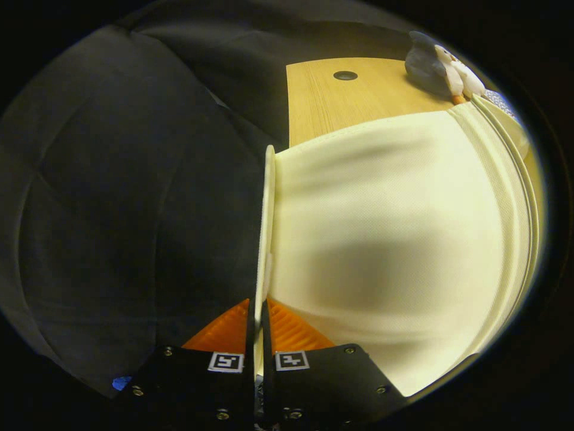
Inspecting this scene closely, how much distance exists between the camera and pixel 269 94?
0.60m

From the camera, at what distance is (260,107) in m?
0.67

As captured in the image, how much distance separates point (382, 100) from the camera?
1.014ft

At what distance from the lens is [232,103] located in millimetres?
648

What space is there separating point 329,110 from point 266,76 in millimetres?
359

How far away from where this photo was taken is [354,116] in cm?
31.8

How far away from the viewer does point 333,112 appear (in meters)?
0.34

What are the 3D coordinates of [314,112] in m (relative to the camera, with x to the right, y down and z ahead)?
(0.065, -0.241, 0.352)

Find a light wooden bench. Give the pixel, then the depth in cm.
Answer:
(348,99), 33.7 cm

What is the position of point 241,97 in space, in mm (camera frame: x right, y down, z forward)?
(-153, -523, 615)

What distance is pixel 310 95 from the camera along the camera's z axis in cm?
37.5

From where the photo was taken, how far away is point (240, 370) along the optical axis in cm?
5.4
